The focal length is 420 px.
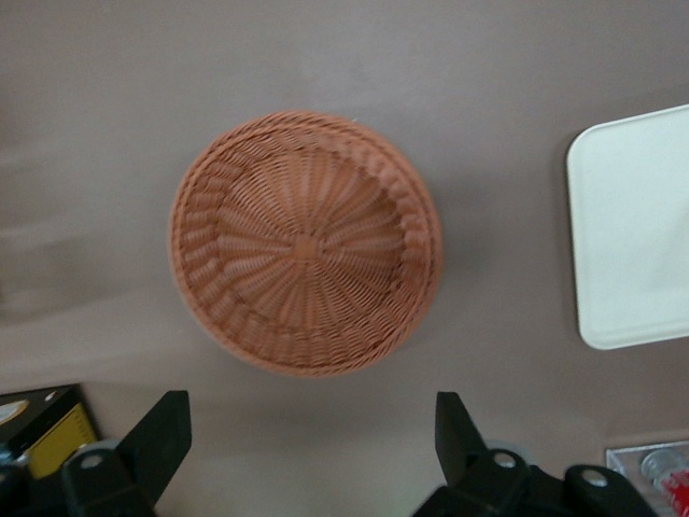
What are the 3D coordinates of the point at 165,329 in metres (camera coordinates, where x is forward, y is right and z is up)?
(0.543, -0.238, -0.085)

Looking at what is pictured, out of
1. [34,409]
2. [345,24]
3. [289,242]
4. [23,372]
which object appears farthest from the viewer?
[23,372]

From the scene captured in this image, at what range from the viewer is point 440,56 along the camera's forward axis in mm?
427

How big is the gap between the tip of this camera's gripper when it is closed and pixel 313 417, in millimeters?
437

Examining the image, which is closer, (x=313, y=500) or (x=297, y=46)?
(x=297, y=46)

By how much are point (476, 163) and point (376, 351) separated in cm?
23.6

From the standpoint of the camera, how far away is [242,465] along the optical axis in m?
0.603

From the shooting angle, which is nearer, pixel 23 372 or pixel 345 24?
pixel 345 24

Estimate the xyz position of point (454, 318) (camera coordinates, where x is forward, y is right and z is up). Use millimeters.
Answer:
(513, 132, -67)

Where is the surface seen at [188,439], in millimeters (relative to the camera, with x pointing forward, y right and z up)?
(152, -58, -64)

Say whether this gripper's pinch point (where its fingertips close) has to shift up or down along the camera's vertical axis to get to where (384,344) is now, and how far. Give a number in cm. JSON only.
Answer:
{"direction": "down", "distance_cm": 3.7}

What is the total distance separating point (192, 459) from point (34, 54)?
0.546 m

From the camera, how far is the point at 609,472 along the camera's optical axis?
0.315 feet

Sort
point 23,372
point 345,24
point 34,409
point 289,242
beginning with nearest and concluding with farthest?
1. point 345,24
2. point 289,242
3. point 34,409
4. point 23,372

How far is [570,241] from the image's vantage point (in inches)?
18.77

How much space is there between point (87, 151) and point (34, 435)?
0.346 m

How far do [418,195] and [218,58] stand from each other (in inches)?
10.14

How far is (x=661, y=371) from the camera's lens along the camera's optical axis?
518mm

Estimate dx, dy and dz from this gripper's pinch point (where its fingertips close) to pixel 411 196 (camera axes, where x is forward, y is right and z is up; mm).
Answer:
(252, 76, 120)

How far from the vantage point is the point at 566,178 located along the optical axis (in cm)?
45.5

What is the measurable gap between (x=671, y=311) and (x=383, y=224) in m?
0.359

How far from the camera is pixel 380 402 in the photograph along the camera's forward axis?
0.556 meters

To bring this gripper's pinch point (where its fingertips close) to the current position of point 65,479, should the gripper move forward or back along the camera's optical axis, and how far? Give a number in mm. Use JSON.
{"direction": "back", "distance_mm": 65}

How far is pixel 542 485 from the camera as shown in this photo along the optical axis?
0.101 metres

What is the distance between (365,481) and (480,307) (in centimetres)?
30.8

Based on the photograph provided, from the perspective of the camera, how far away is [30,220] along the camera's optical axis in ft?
1.668

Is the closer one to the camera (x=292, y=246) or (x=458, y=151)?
(x=458, y=151)
